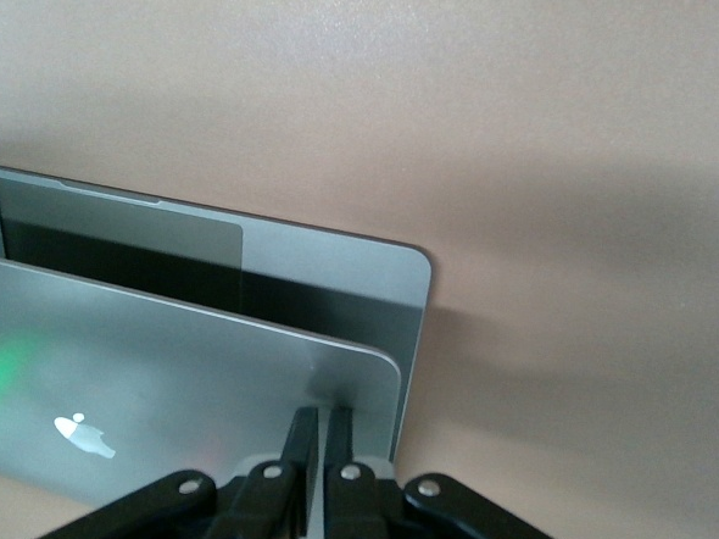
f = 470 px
i need the depth for the surface at 434,35
=> 17.2 centimeters
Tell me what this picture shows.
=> A partly open silver laptop rests on a plain beige surface, with a black gripper reaching in at the bottom edge.
Give me the range from the camera to the slim laptop near 183,385.
=> 17.8 centimeters
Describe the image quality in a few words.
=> Slightly soft and grainy
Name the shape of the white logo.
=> An apple with a bite missing
